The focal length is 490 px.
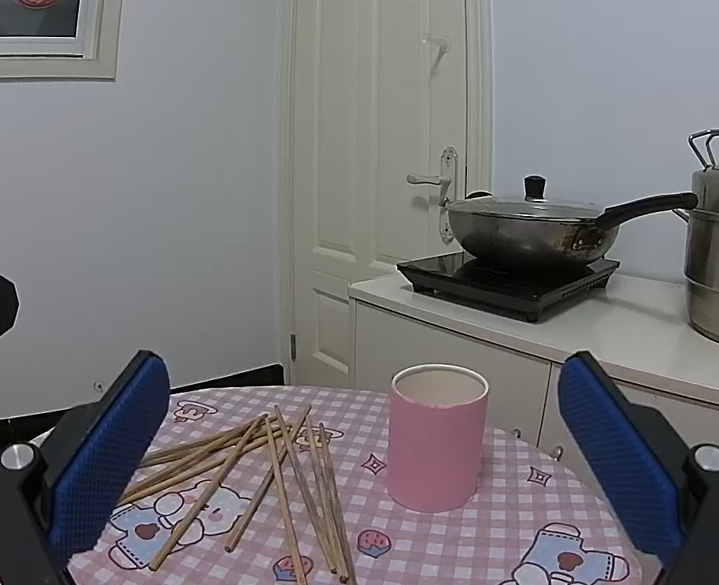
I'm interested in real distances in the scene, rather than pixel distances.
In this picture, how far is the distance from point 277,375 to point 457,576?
1.848m

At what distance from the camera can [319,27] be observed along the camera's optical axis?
1.578 m

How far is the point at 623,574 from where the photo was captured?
28.2cm

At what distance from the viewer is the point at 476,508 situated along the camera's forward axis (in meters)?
0.386

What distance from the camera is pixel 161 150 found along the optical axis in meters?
1.593

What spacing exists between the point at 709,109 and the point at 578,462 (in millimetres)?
704

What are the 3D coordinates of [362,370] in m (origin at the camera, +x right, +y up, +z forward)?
(0.006, -0.139, 0.866)

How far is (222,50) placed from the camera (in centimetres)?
163.3

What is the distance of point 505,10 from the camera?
1.018 m

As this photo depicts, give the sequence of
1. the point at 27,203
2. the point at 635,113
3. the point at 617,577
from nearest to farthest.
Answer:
the point at 617,577 < the point at 635,113 < the point at 27,203

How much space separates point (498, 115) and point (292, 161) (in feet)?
3.081

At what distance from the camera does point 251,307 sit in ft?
6.456

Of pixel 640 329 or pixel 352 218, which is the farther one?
pixel 352 218

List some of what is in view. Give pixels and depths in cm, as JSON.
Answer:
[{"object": "upright pink cup", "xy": [436, 437], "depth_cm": 36.6}, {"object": "black cooktop", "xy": [509, 282], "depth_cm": 72.0}, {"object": "lidded wok", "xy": [533, 227], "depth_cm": 69.9}]

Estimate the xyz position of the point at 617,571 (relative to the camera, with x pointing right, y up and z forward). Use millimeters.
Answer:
(189, -219, 286)

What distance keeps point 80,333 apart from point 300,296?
2.841 ft

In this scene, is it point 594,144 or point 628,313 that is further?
point 594,144

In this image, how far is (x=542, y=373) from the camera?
1.935 ft
